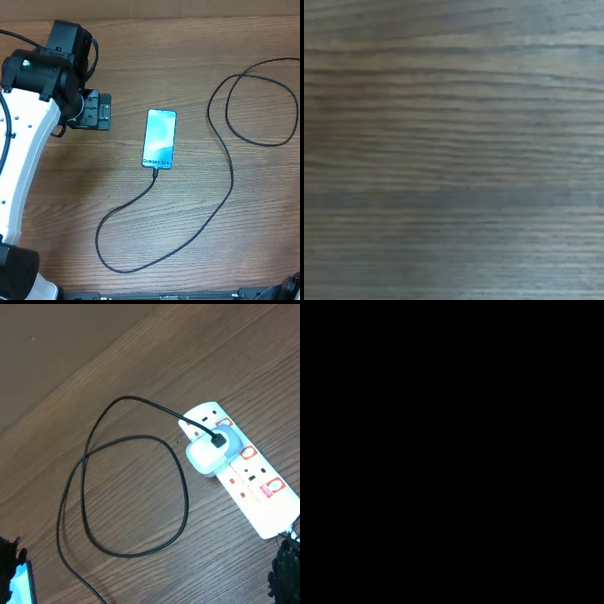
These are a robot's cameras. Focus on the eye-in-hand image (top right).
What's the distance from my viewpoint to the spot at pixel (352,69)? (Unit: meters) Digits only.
0.299
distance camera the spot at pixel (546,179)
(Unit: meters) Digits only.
0.307
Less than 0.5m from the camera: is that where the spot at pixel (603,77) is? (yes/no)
Yes
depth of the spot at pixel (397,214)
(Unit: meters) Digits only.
0.313
